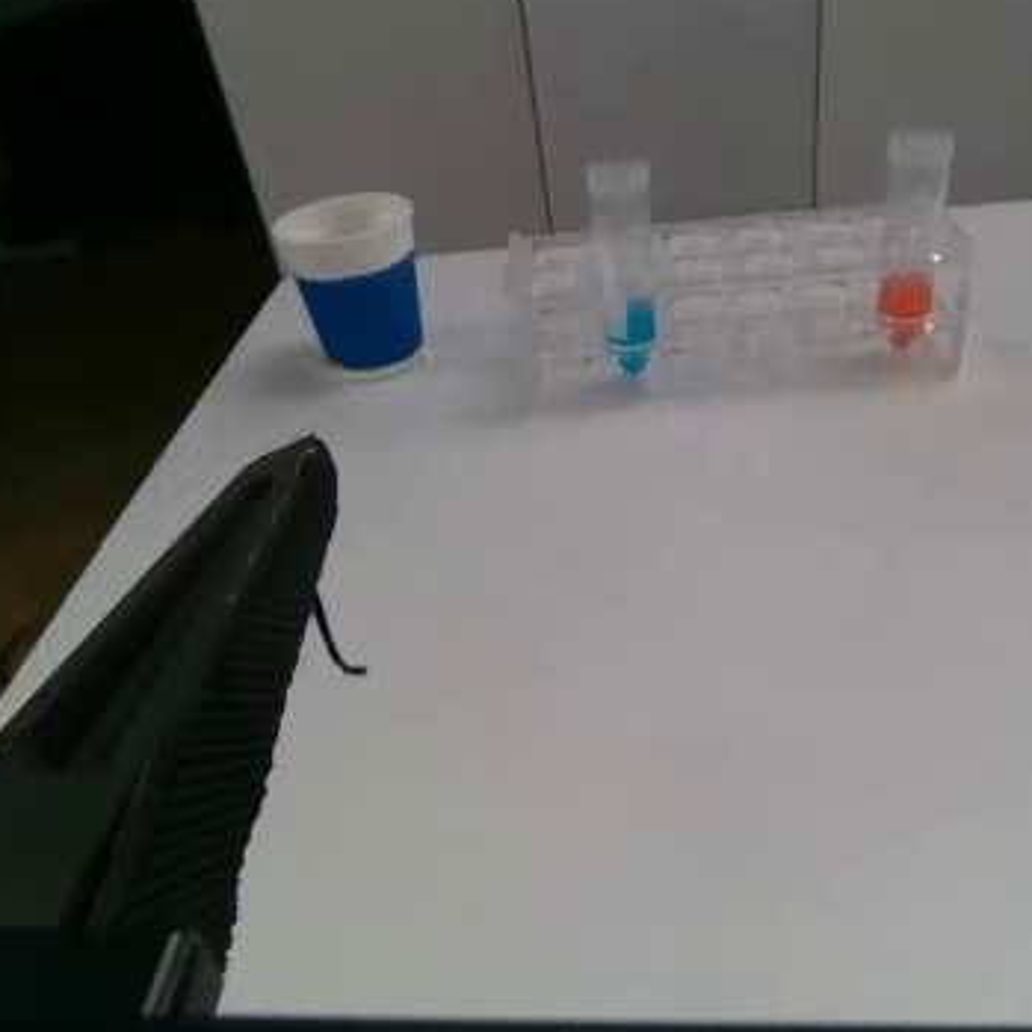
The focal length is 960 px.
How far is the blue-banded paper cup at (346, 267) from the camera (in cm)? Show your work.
Actual span ≈ 10.3 cm
Opposite edges: (341, 198), (354, 371)
Apparent span = √((354 − 341)² + (371 − 198)²) = 173 px
Distance from the camera = focal length × actual span ÷ apparent span = 960 × 10.3 ÷ 173 = 57.2 cm
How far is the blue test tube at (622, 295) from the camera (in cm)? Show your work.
Actual span ≈ 10.7 cm
Opposite edges: (617, 160), (625, 370)
Apparent span = √((625 − 617)² + (370 − 160)²) = 210 px
Distance from the camera = focal length × actual span ÷ apparent span = 960 × 10.7 ÷ 210 = 48.9 cm
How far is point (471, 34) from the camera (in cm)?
123.6
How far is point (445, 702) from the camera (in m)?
0.364
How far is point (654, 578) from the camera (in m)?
0.407
